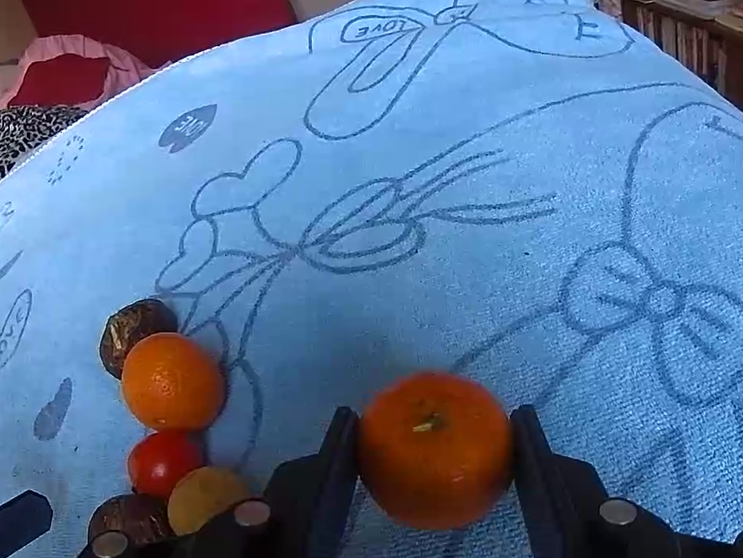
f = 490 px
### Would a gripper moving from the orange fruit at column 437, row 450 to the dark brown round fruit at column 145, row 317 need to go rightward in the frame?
no

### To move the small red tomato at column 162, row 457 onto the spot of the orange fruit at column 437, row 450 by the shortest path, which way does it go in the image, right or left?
right

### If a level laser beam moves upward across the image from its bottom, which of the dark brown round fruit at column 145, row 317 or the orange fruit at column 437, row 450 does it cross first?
the orange fruit

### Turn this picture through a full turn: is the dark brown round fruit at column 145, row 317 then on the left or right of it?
left

